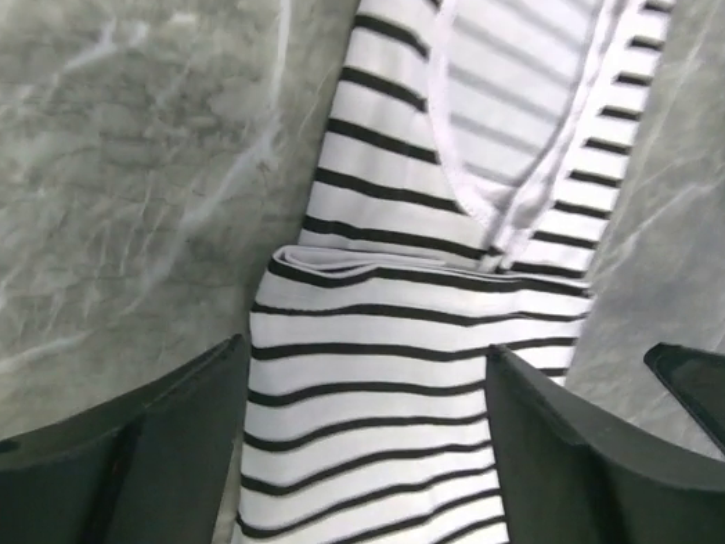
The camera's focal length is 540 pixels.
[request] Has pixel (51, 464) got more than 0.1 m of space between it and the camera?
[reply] No
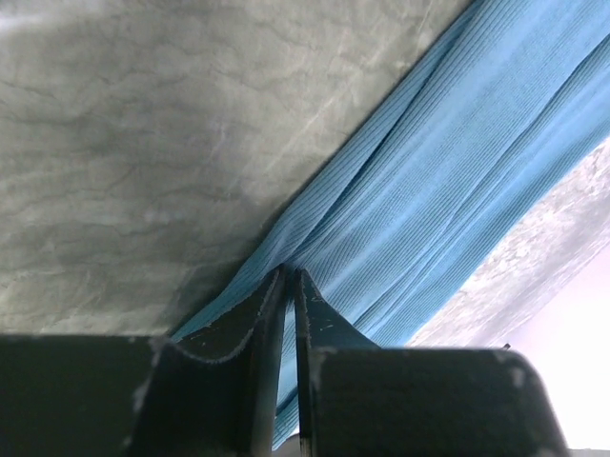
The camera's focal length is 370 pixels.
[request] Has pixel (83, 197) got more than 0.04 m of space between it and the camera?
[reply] Yes
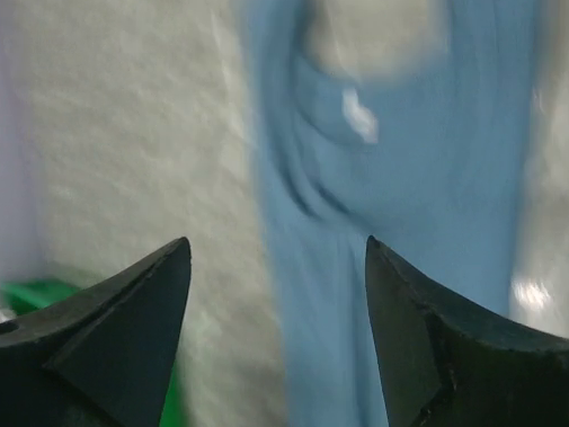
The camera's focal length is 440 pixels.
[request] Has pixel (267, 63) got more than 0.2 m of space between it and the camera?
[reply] Yes
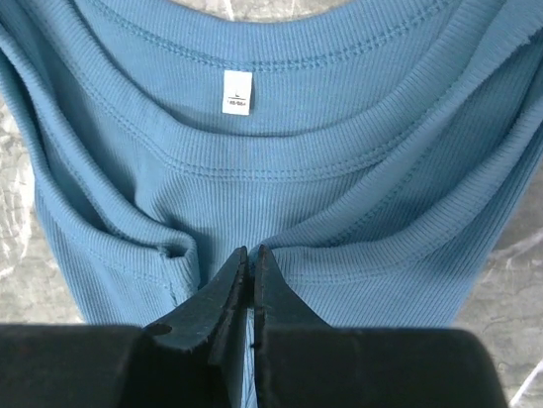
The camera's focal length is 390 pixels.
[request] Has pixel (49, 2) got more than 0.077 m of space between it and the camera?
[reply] Yes
